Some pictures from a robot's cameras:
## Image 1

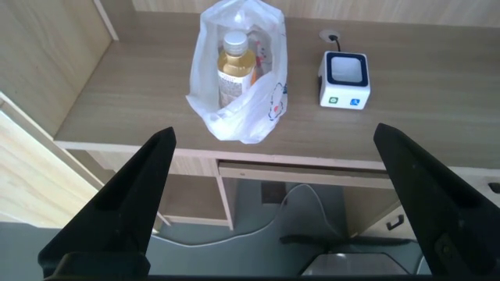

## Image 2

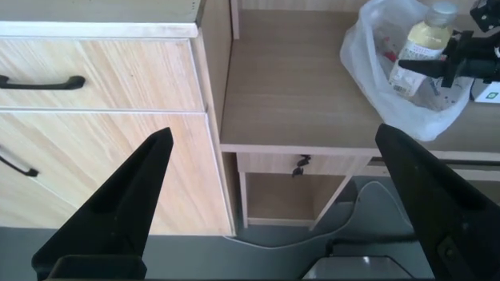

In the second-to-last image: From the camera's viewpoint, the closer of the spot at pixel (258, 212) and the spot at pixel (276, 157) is the spot at pixel (276, 157).
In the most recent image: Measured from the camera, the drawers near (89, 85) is 37cm away.
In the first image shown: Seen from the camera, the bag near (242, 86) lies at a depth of 45cm.
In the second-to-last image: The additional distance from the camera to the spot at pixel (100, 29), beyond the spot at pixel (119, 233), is 56cm.
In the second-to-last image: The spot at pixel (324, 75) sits 54cm from the camera.
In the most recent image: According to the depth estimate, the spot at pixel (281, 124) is 54cm from the camera.
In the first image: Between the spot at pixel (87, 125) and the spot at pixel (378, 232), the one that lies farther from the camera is the spot at pixel (378, 232).
